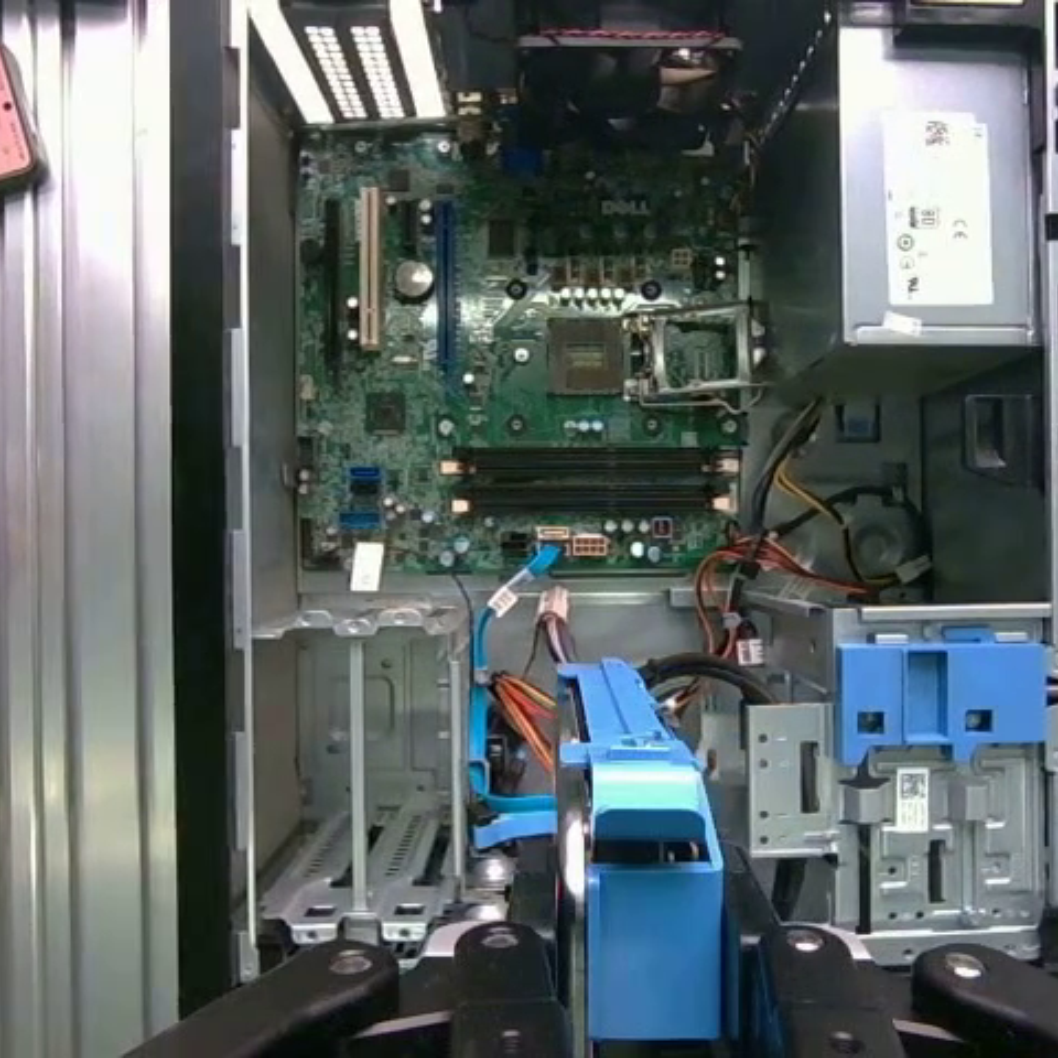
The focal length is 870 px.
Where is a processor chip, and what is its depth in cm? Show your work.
Location: (587, 347)
Edge pixels: (549, 355), (624, 355)
Apparent span = 624 - 549 = 75 px
Real span ≈ 4.1 cm
Depth = focal length × real span / apparent span = 870 × 4.1 / 75 = 47.6 cm
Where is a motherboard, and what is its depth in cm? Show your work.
Location: (527, 329)
Edge pixels: (299, 351), (758, 355)
Apparent span = √((758 - 299)² + (355 - 351)²) = 459 px
Real span ≈ 24.8 cm
Depth = focal length × real span / apparent span = 870 × 24.8 / 459 = 47.0 cm
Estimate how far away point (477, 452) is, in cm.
47.5
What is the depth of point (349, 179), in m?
0.48
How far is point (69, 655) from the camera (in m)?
0.49
